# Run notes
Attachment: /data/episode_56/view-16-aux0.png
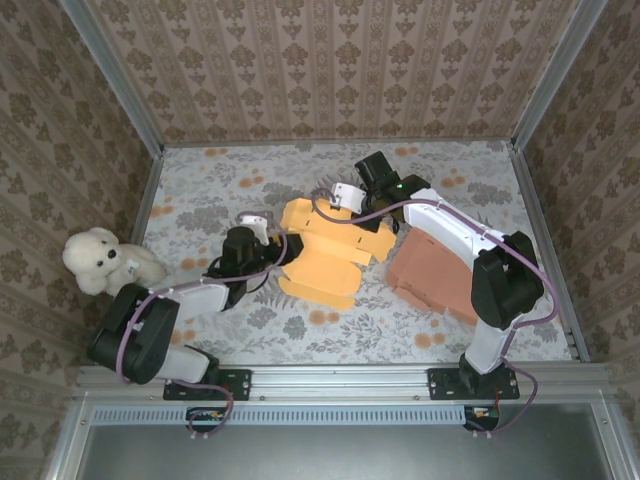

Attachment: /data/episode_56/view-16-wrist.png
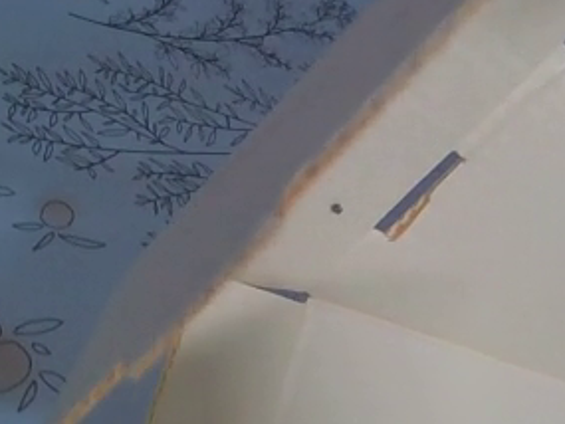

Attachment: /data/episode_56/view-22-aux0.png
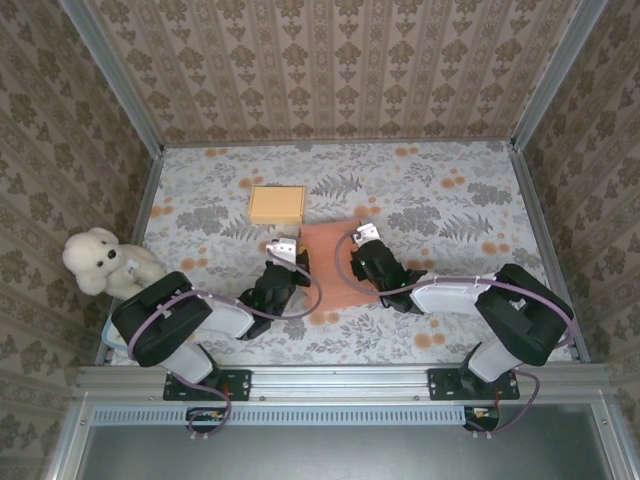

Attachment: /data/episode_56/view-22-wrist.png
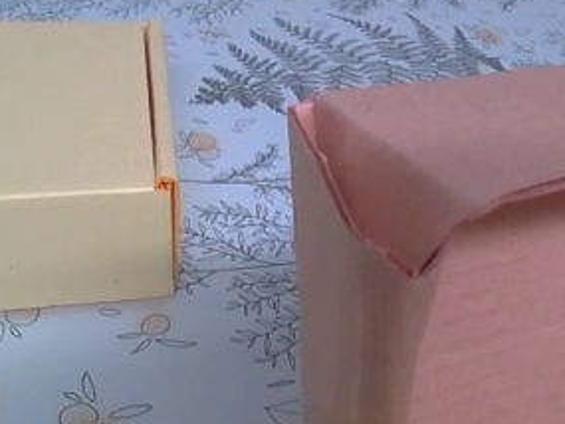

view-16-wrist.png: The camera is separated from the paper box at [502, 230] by 154 mm.
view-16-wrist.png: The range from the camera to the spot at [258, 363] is 138 mm.
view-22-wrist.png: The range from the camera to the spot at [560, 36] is 409 mm.
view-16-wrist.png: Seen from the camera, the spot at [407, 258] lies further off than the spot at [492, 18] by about 38 mm.
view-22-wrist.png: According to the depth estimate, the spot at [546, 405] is 141 mm from the camera.
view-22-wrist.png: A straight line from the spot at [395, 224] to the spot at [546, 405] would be 89 mm long.
